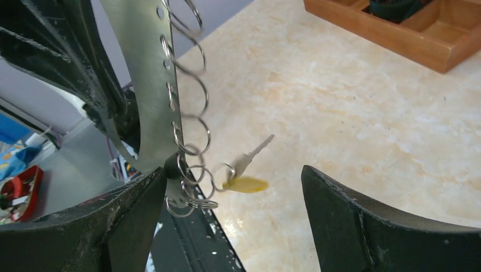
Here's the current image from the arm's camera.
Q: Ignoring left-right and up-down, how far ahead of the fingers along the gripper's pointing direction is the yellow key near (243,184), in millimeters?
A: 114 millimeters
